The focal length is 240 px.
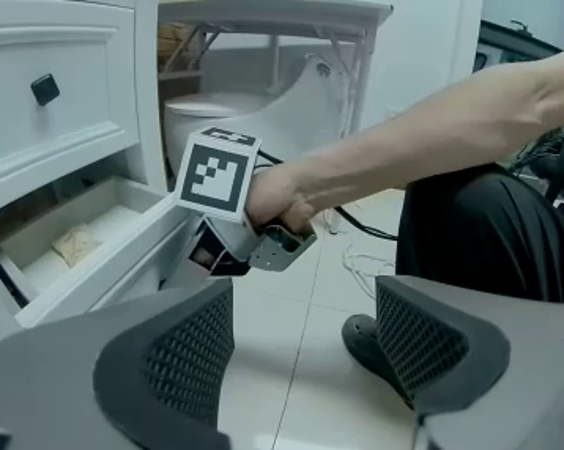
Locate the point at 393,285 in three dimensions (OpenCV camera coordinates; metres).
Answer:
(0.041, 0.024, 0.085)

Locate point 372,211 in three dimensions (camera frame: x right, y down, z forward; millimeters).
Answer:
(391, -48, 994)

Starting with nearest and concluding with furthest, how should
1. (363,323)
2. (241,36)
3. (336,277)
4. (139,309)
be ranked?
(139,309)
(363,323)
(336,277)
(241,36)

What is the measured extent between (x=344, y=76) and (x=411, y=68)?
1.695 feet

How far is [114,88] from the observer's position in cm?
27.3

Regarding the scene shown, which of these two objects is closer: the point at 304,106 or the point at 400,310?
the point at 400,310

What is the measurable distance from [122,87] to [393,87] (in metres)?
1.078

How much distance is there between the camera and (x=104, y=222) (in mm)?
363

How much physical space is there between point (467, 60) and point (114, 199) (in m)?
1.379

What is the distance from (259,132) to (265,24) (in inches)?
20.86

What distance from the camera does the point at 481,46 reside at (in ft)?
2.724

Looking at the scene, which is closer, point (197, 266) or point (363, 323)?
point (197, 266)

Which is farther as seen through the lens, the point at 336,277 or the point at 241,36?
the point at 241,36

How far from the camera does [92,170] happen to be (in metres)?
0.429

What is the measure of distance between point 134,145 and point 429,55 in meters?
1.185

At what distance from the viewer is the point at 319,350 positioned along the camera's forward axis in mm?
541

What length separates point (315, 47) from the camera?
34.57 inches

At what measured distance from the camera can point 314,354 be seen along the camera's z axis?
1.743ft

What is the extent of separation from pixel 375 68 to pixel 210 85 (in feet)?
2.848

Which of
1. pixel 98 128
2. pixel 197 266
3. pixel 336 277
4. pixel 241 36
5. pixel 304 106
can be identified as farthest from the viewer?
pixel 241 36

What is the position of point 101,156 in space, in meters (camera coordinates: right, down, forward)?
(-0.271, -0.087, 0.305)

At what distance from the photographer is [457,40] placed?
2.238 feet

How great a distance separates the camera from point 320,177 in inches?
8.78
